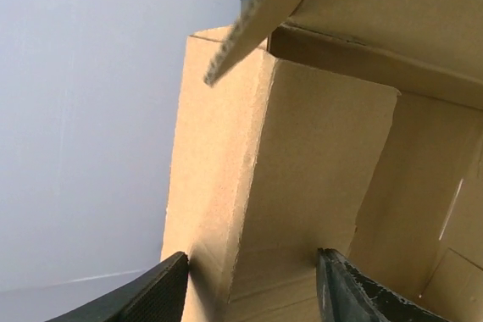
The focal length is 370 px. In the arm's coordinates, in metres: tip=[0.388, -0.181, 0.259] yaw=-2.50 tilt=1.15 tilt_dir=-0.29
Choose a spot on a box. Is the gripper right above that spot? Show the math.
Box: at (434, 194)
Where the gripper would land: (257, 253)
Gap right in the image ≈ -0.031 m (measured parallel to the ground, though from here the point appears right of the landing spot)
Gap up in the image ≈ 0.022 m
Image right, in the arm's axes = (cos(yaw), sin(yaw)) = (cos(-2.50), sin(-2.50)) = (-0.801, -0.598)
Image up, in the arm's axes = (-sin(yaw), cos(yaw)) = (0.598, -0.801)
Move = gap right × image right + gap up × image up = -0.031 × (-0.801, -0.598) + 0.022 × (0.598, -0.801) = (0.038, 0.001) m
Target = tip + move = (0.388, -0.181) + (0.038, 0.001) = (0.426, -0.180) m
Length of the move = √(0.038² + 0.001²) = 0.038 m
Lined up (within 0.02 m)? 0.038 ≥ 0.02, so no
